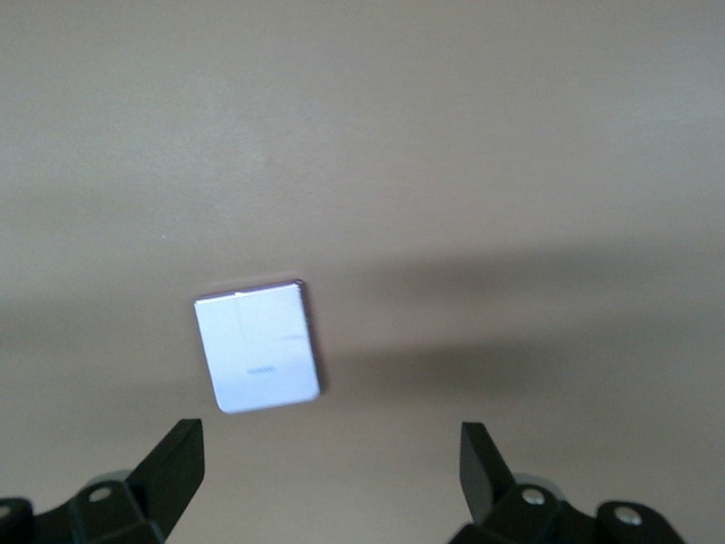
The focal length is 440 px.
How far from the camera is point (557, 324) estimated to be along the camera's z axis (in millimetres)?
308

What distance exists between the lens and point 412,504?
0.33m

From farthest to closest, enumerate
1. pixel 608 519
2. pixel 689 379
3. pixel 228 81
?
pixel 689 379 → pixel 228 81 → pixel 608 519

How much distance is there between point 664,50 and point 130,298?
397mm

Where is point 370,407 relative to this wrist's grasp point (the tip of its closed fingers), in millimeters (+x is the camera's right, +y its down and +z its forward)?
(15, 38, 158)

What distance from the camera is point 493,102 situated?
11.30 inches

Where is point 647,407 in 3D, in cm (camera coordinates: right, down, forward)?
(20.5, 9.7, 31.6)

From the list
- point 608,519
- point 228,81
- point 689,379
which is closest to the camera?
point 608,519

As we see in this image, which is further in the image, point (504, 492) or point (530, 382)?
point (530, 382)

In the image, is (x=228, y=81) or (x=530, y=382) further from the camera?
(x=530, y=382)

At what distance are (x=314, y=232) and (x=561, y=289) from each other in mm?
176

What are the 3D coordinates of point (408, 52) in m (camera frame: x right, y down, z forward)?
(0.028, -0.144, 0.284)

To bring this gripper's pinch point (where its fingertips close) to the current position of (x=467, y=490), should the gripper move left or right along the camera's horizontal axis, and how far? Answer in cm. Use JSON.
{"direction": "right", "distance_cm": 4.3}

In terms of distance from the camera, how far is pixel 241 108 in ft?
0.96

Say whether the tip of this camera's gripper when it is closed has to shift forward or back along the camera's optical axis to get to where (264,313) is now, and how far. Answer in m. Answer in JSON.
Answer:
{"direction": "forward", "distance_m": 0.137}

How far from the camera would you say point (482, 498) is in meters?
0.12

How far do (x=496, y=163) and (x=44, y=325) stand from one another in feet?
1.12

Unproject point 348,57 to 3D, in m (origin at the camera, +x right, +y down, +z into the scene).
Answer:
(-0.011, -0.142, 0.285)

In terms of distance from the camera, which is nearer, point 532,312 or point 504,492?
point 504,492

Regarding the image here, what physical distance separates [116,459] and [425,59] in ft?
1.21

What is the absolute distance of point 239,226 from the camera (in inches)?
11.97

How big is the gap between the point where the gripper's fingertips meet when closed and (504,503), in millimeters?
75

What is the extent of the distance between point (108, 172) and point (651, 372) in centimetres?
40.9

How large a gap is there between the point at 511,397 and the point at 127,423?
28.7 centimetres

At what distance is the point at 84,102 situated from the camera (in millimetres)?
294

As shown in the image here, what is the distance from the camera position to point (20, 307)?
1.040 feet

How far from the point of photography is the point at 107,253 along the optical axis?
0.31 metres
